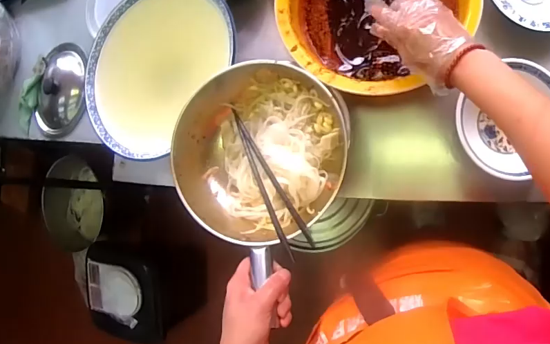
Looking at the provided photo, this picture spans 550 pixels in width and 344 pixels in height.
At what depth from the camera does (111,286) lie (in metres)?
1.192

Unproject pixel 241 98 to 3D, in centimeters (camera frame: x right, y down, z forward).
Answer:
(-4.7, -9.6, 56.4)

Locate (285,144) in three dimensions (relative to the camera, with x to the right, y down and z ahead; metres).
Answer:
(0.013, -0.032, 0.517)

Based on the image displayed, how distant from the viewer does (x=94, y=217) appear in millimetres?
1564

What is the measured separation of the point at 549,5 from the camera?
1.892 feet

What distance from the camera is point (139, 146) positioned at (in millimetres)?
652

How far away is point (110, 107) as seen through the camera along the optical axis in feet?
2.232

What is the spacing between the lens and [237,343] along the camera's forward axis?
0.421 metres

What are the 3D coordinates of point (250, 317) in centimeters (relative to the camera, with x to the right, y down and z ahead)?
(-3.3, 14.9, 42.9)

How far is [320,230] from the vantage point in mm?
1138

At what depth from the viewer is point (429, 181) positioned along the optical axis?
3.135 ft

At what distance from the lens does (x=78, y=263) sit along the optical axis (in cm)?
155.1
